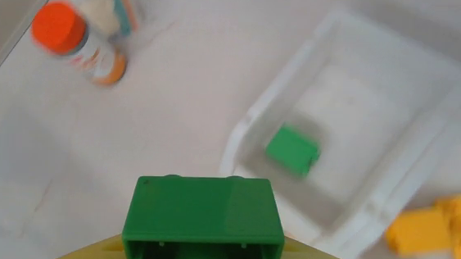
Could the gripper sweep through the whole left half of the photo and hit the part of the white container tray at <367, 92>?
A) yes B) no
B) no
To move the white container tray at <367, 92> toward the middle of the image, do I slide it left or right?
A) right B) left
B) left
